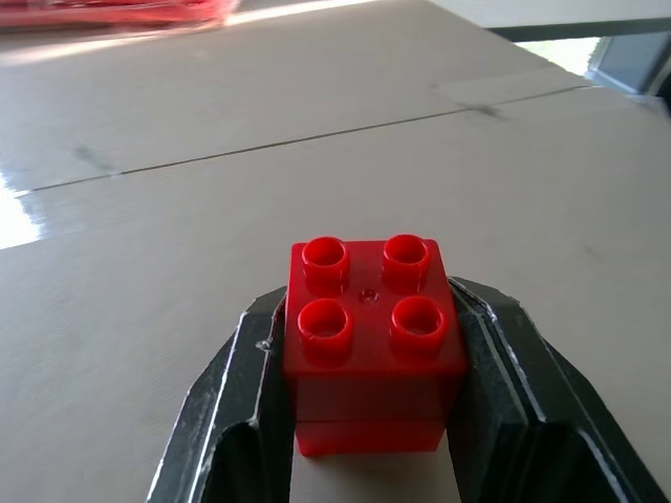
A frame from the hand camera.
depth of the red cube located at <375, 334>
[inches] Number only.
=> 2.8
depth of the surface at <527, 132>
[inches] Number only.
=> 7.6
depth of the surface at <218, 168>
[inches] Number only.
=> 6.7
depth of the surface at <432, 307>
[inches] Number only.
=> 2.7
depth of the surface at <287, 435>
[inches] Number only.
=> 2.8
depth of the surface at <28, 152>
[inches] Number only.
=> 7.1
